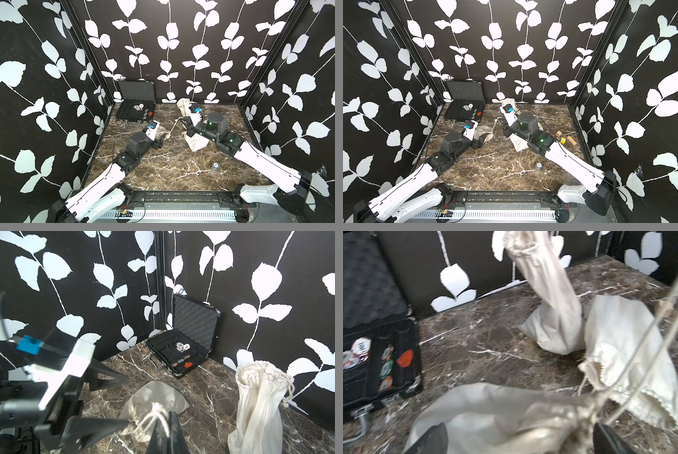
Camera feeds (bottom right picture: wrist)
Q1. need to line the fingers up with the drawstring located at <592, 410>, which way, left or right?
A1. Pretty sure it's right.

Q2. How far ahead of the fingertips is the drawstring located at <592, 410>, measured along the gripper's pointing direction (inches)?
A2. 0.7 in ahead.

